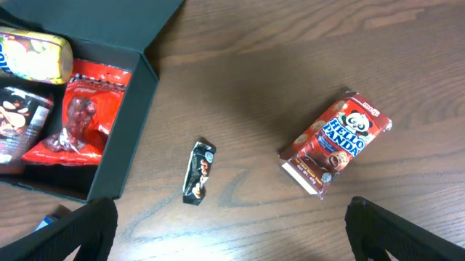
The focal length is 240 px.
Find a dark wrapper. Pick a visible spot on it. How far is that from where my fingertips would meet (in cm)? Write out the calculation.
Where the fingertips would meet: at (229, 215), depth ≈ 9.5 cm
Dark wrapper: at (200, 162), depth ≈ 31.3 cm
Ahead = object depth - fingertip depth = 31.3 - 9.5 = 21.8 cm
Right of the fingertips ≈ -3.9 cm
Down from the fingertips ≈ 0.8 cm
Straight-line distance = √(ahead² + right² + down²) = √(21.8² + (-3.9)² + 0.8²) = 22.2 cm
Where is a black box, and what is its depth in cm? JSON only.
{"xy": [110, 29], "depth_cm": 29.2}
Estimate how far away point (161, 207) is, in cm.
31.9
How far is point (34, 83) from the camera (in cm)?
30.8
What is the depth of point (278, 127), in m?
0.351
